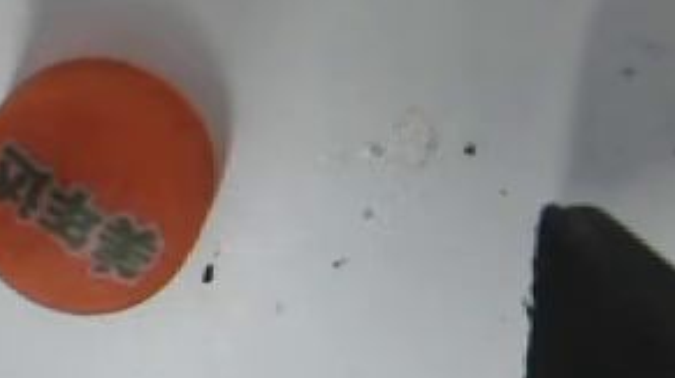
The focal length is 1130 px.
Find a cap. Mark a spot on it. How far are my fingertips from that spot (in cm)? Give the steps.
Where the fingertips would meet: at (232, 303), depth ≈ 12.1 cm
Cap: at (89, 182), depth ≈ 12.1 cm
Ahead = object depth - fingertip depth = 12.1 - 12.1 = 0.0 cm
Right of the fingertips ≈ -1.5 cm
Down from the fingertips ≈ -1.3 cm
Total distance = √(ahead² + right² + down²) = √(0.0² + (-1.5)² + (-1.3)²) = 2.0 cm
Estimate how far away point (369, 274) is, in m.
0.130
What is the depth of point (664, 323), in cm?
9.2
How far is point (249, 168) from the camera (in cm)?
12.9
